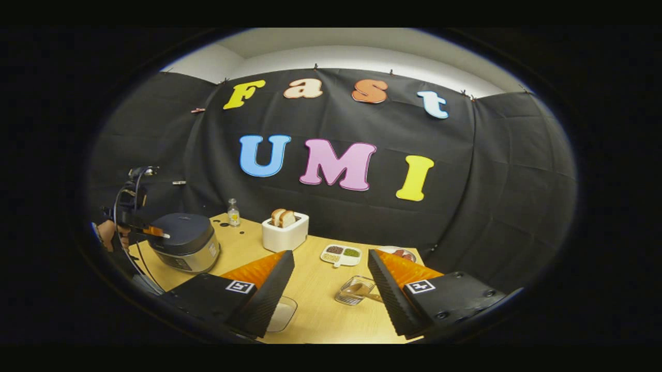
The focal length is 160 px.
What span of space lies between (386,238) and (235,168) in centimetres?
100.2

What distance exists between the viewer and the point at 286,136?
716mm

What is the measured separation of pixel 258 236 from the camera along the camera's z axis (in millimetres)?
689

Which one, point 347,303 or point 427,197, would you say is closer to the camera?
point 347,303

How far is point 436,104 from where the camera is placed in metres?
0.53

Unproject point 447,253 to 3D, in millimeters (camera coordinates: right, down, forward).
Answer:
(701, 382, 674)

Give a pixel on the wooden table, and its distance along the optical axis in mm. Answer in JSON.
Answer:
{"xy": [315, 290], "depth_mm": 412}

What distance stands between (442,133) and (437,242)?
28.87 inches

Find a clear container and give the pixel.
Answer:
(282, 313)

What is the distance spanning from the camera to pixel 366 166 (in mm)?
711

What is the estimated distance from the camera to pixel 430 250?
786mm

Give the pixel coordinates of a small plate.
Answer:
(401, 253)

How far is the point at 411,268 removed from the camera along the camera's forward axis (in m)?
0.10

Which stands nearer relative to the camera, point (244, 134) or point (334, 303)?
point (334, 303)

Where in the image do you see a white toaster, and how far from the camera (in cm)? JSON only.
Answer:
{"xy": [284, 232], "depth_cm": 54.3}

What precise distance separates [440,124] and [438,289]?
35.54 inches

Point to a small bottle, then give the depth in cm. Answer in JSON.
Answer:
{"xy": [234, 213], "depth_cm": 69.6}

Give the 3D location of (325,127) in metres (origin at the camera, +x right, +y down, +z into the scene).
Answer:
(-0.031, -0.389, 0.683)

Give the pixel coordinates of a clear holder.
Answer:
(348, 299)

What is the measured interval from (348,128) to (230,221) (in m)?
0.81

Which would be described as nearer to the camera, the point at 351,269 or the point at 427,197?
the point at 351,269

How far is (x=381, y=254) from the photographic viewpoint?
13.1 centimetres

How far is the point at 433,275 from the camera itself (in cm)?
8.0
